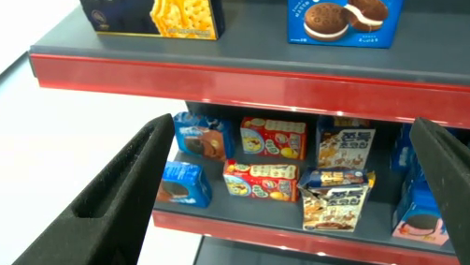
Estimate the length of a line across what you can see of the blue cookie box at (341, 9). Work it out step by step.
Real size ≈ 10.1 cm
Edge pixels: (288, 9), (401, 9)
Apparent size = 401 − 288 = 113 px
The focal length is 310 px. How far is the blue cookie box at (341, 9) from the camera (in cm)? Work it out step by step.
Distance from the camera = focal length × real size ÷ apparent size = 310 × 10.1 ÷ 113 = 27.7 cm
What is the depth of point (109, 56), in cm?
32.9
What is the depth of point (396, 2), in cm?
26.4
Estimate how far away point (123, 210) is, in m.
0.084
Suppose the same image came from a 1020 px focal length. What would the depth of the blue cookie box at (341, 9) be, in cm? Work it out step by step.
Distance from the camera = focal length × real size ÷ apparent size = 1020 × 10.1 ÷ 113 = 91.2 cm
